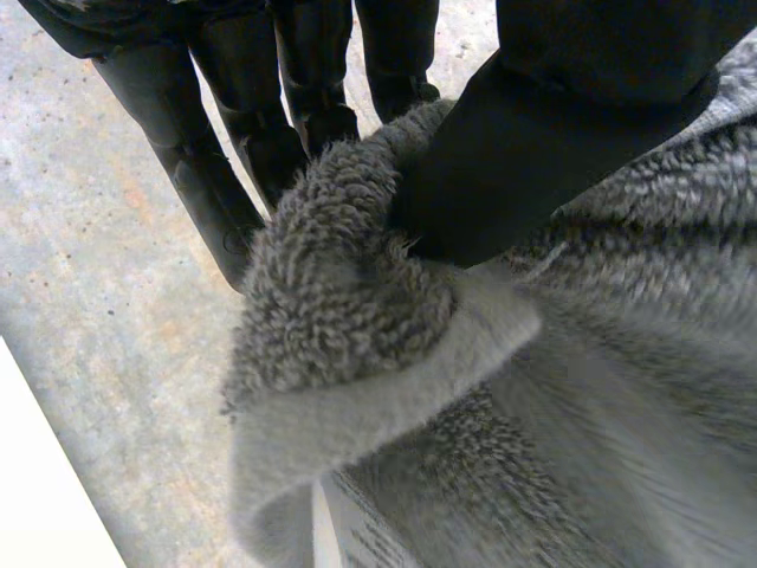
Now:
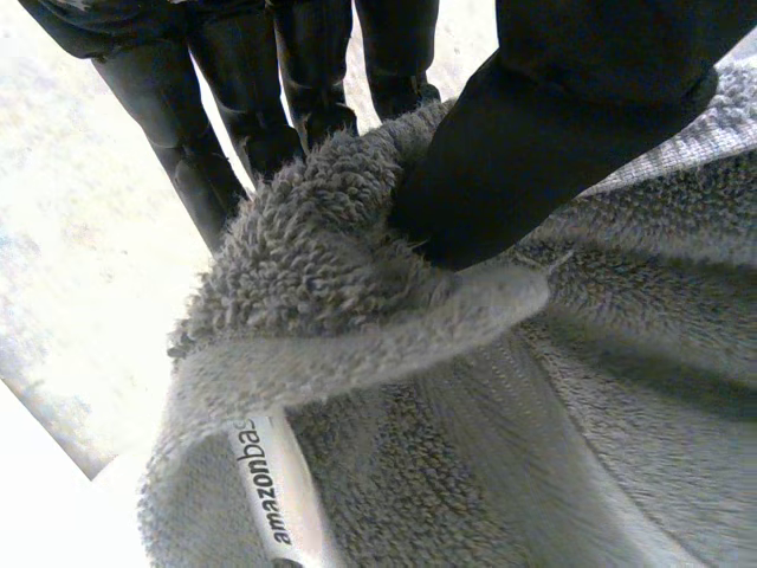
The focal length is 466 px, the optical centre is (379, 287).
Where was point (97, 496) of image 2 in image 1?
out of view
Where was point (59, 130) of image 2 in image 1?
[212, 336]
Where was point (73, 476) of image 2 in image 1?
out of view
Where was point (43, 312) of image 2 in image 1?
[180, 509]
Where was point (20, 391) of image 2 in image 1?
out of view
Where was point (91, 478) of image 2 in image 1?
out of view
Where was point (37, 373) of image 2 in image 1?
out of view
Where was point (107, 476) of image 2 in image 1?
out of view
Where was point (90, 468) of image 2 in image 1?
out of view
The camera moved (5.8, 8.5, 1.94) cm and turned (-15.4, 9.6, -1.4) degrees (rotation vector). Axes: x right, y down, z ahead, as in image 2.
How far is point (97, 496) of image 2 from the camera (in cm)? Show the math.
In image 1: out of view, so can't triangulate
Depth by eye ≈ 53.3 cm
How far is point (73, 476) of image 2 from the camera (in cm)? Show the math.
In image 1: out of view, so can't triangulate
Depth by eye ≈ 56.8 cm
